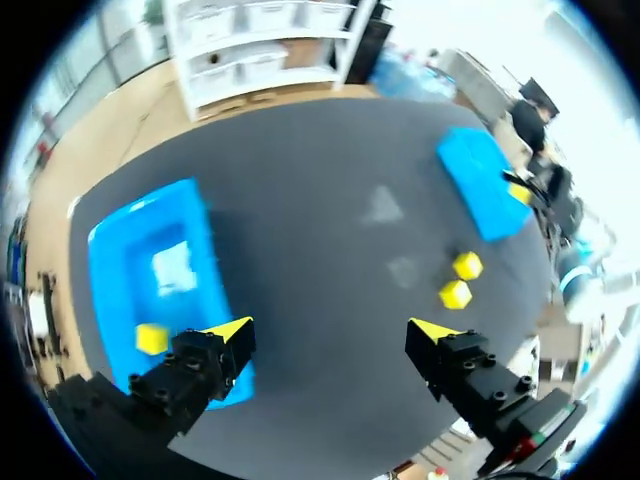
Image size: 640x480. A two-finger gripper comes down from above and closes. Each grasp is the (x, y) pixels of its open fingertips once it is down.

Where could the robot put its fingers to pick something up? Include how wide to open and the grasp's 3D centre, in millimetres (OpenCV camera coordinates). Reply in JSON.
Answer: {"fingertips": [[451, 276], [470, 250]], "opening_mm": 76, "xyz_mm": [223, 31, 304]}

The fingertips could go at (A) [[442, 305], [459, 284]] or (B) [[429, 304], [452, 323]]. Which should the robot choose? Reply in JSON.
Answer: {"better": "A", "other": "misses"}

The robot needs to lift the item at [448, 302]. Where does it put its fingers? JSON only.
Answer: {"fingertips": [[449, 276], [452, 312]]}

